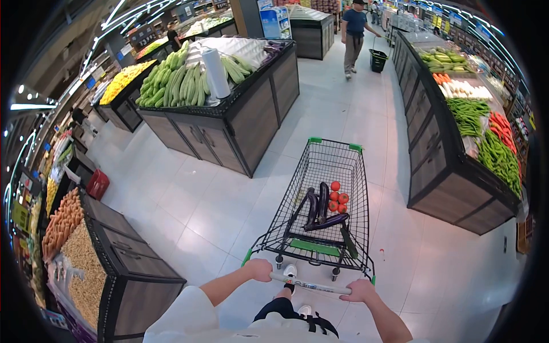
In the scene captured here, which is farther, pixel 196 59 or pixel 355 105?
pixel 355 105

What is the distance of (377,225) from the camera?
4.374 ft

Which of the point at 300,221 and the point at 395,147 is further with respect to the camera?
the point at 395,147

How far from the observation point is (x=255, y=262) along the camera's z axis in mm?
578

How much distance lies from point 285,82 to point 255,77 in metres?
0.70

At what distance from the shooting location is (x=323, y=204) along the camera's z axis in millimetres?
1090

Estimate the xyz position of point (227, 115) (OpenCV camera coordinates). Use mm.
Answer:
(-306, -415, 1165)

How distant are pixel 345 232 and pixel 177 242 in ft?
5.25

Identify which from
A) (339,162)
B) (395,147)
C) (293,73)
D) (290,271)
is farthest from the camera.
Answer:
(293,73)

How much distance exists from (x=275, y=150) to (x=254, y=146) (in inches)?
12.73

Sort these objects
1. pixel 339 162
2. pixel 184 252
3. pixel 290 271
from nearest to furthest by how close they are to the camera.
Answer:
1. pixel 339 162
2. pixel 290 271
3. pixel 184 252

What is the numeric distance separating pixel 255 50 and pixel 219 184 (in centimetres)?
143.9

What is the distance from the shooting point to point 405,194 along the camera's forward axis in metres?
1.42

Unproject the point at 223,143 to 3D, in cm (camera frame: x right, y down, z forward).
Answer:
(-39.6, -25.9, 140.9)

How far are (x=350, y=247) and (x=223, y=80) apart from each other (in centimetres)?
115.9

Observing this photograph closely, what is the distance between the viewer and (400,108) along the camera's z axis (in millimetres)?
1903

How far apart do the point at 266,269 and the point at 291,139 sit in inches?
62.13

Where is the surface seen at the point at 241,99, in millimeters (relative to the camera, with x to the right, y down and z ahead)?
(-228, -573, 1254)

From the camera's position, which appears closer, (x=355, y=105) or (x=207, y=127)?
(x=207, y=127)

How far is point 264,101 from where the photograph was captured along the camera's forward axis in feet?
5.15

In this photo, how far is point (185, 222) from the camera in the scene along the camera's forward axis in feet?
5.38

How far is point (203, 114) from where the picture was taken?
3.878 ft

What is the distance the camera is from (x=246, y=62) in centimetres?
129.8
